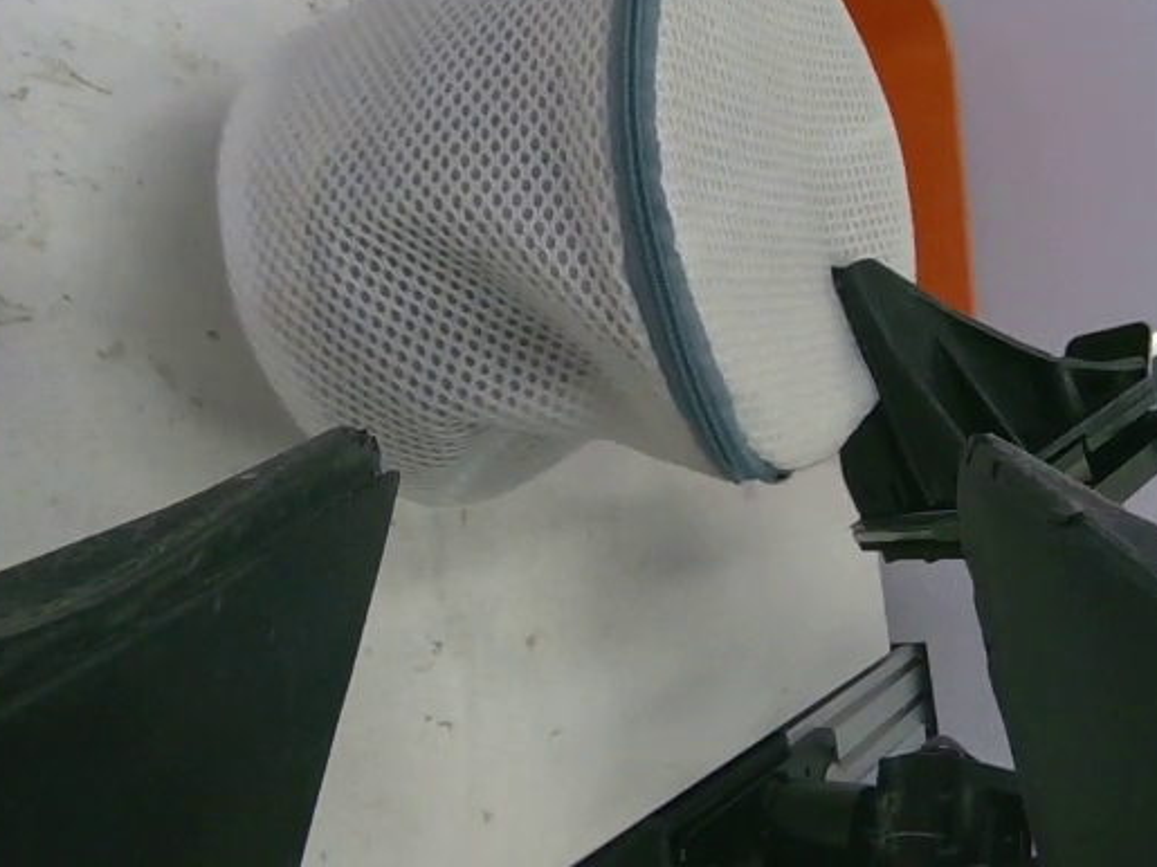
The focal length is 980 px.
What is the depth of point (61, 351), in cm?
26.9
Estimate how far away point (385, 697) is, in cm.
34.6
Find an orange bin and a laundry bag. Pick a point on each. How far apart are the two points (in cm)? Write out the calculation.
Orange bin: pixel (906, 19), depth ≈ 81.7 cm
Laundry bag: pixel (562, 169), depth ≈ 21.1 cm
Difference across the image ≈ 31.0 cm
Depth difference = 81.7 - 21.1 = 60.6 cm
Distance = √(difference across the image² + depth difference²) = √(31.0² + 60.6²) = 68.1 cm
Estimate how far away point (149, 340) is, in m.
0.291
